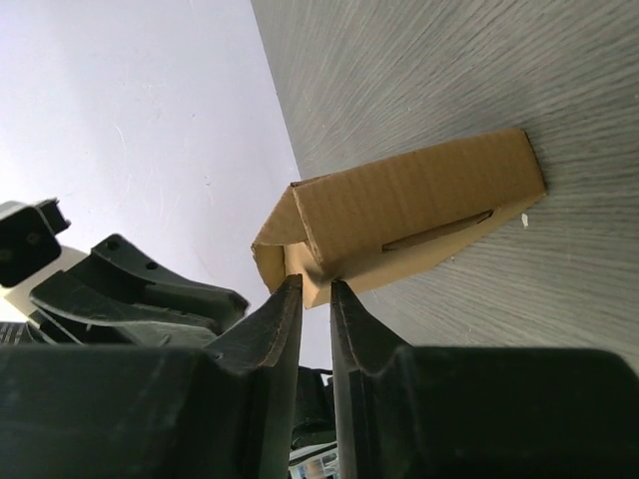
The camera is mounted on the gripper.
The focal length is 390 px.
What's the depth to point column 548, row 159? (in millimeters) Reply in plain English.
Point column 548, row 159 is at a depth of 118mm.
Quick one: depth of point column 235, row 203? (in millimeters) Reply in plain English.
The camera is separated from point column 235, row 203 by 757mm.
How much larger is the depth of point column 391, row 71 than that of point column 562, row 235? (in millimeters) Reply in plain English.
In this image, point column 391, row 71 is behind point column 562, row 235 by roughly 78mm.
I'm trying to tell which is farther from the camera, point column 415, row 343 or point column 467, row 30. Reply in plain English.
Of the pair point column 415, row 343 and point column 467, row 30, the one farther out is point column 415, row 343.
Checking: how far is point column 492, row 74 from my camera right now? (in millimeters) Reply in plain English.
Relative to the camera, point column 492, row 74 sits at a depth of 130mm.
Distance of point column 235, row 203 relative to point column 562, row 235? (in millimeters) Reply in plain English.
The segment joining point column 562, row 235 and point column 235, row 203 has a length of 683mm.
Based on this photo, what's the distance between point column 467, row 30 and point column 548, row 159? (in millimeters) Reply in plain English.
Point column 548, row 159 lies at a distance from point column 467, row 30 of about 54mm.
